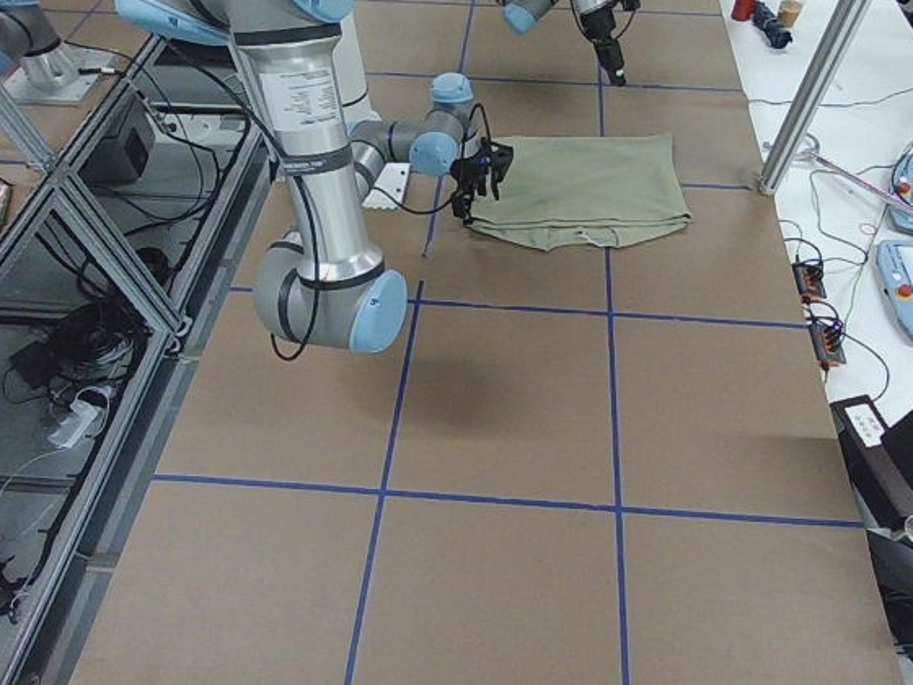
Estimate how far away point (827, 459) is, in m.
1.056
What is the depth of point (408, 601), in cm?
92.4
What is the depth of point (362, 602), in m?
0.923
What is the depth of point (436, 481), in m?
1.030
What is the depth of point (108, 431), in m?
1.856
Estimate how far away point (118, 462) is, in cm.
184.8
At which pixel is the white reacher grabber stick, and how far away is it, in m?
(876, 190), 1.584 m
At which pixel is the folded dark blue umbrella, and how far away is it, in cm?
(765, 20), 202.7 cm
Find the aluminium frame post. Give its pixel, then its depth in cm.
(846, 25), 109.4 cm
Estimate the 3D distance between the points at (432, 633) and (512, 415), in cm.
38.2
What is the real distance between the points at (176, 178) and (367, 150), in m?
1.852
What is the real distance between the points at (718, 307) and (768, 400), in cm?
22.0
